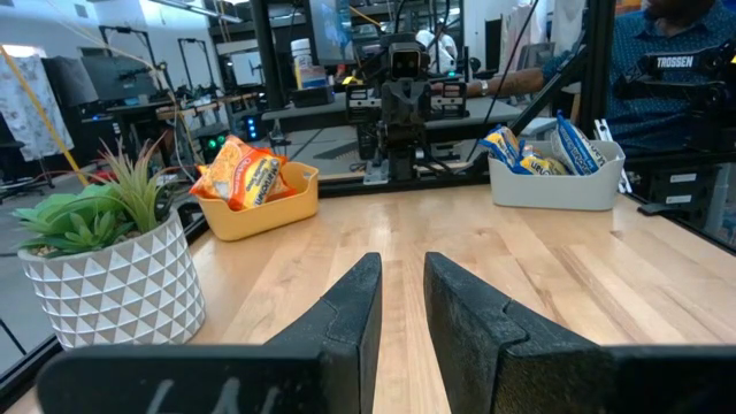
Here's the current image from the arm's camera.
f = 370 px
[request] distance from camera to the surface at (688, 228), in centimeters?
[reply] Around 48.2 centimeters
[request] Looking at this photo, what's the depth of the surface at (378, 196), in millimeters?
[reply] Around 736 millimeters
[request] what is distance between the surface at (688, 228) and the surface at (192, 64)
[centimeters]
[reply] Around 562.4 centimeters
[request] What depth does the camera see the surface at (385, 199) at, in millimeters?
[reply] Around 717 millimeters
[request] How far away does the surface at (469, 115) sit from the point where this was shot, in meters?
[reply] Around 1.082 meters
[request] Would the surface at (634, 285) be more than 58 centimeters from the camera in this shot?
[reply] No
